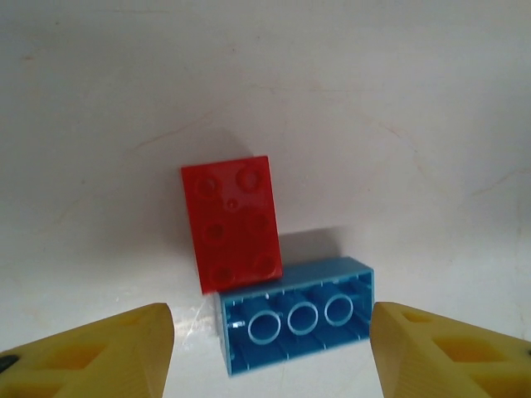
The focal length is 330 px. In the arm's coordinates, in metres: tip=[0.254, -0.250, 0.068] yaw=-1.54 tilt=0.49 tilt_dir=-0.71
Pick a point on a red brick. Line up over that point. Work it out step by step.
Red brick: at (233, 219)
Where the gripper would land: (245, 286)
Gap right in the image: about -0.003 m
Gap up in the image: about 0.025 m
Image right, in the arm's axes = (cos(yaw), sin(yaw)) = (cos(-1.54), sin(-1.54)) = (0.031, -1.000)
Image up, in the arm's axes = (-sin(yaw), cos(yaw)) = (1.000, 0.031)
Move = gap right * image right + gap up * image up = -0.003 * (0.031, -1.000) + 0.025 * (1.000, 0.031) = (0.025, 0.004) m
New position = tip + move = (0.254, -0.250) + (0.025, 0.004) = (0.279, -0.246) m
Distance to move = sqrt(0.025^2 + 0.004^2) = 0.025 m
Lined up before moving (within 0.02 m)? 0.025 >= 0.02, so no
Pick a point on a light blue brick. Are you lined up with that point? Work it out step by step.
Light blue brick: at (299, 318)
Where the gripper would land: (245, 286)
Gap right in the image: about 0.022 m
Gap up in the image: about -0.018 m
Image right, in the arm's axes = (cos(yaw), sin(yaw)) = (cos(-1.54), sin(-1.54)) = (0.031, -1.000)
Image up, in the arm's axes = (-sin(yaw), cos(yaw)) = (1.000, 0.031)
Move = gap right * image right + gap up * image up = 0.022 * (0.031, -1.000) + (-0.018) * (1.000, 0.031) = (-0.017, -0.023) m
New position = tip + move = (0.254, -0.250) + (-0.017, -0.023) = (0.237, -0.273) m
Distance to move = sqrt((-0.017)^2 + (-0.023)^2) = 0.029 m
Lined up (within 0.02 m)? 0.029 >= 0.02, so no
